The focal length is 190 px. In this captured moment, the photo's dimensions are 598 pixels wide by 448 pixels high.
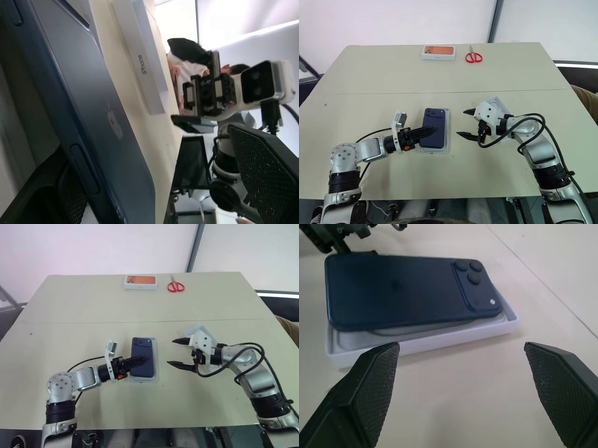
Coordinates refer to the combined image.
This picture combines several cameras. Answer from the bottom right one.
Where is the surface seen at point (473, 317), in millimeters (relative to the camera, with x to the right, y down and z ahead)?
(26, -18, 179)

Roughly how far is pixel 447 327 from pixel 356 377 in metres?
0.127

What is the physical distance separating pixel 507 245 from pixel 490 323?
0.209 metres

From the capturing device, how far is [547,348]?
0.081 metres

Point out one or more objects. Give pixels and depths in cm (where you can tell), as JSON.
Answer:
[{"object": "shallow white cardboard box", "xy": [453, 337], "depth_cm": 17.6}, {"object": "slim dark navy-blue phone", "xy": [406, 288]}]

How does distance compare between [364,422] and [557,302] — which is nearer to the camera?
[364,422]

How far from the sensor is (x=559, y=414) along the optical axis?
0.071 meters

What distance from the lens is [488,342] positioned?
0.643ft

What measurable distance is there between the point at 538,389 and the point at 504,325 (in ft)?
0.373

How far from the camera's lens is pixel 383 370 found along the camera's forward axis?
78 millimetres

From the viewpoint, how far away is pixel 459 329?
0.188m

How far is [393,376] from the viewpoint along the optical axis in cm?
9.0

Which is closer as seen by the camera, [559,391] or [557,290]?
[559,391]

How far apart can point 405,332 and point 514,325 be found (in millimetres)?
116

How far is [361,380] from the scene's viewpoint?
0.201ft

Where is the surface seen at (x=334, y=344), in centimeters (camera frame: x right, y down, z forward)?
(-9.0, 0.7, 14.9)

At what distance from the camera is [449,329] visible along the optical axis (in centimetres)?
18.5

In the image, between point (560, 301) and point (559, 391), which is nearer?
point (559, 391)
